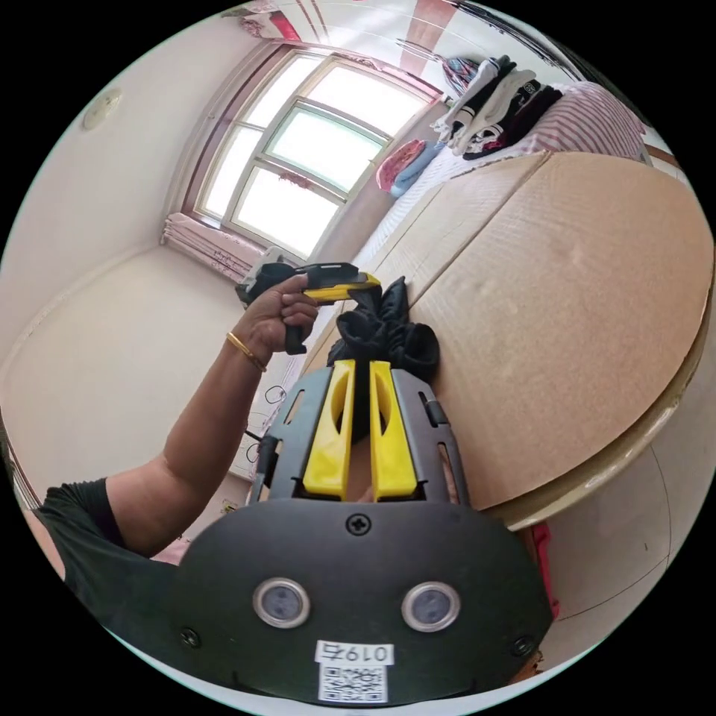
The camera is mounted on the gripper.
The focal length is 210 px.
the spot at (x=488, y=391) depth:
6.6 inches
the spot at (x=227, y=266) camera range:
121.6 inches
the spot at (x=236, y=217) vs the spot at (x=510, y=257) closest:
The spot at (x=510, y=257)
